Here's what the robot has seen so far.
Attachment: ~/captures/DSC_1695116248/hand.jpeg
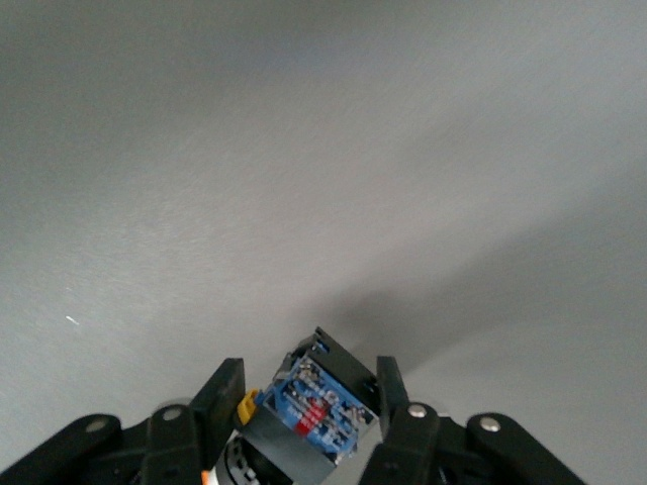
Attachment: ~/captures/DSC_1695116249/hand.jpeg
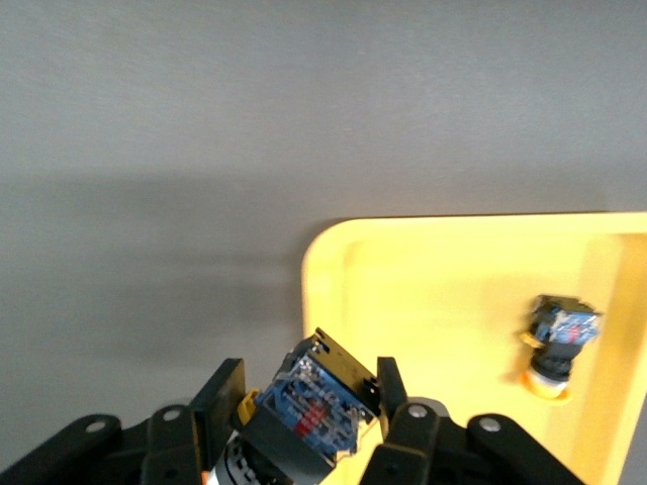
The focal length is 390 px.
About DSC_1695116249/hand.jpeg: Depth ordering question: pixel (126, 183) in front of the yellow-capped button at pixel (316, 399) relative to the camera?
no
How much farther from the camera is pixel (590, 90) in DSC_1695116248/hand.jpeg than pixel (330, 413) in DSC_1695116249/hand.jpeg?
51 mm
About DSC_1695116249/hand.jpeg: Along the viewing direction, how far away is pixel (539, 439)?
358 mm
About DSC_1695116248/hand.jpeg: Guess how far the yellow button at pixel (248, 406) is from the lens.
134 mm
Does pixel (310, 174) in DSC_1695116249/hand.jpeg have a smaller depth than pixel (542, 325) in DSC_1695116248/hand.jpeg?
no
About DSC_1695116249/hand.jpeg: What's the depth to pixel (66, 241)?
283 mm
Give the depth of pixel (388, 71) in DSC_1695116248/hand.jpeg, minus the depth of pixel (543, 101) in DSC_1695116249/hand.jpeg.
-73 mm
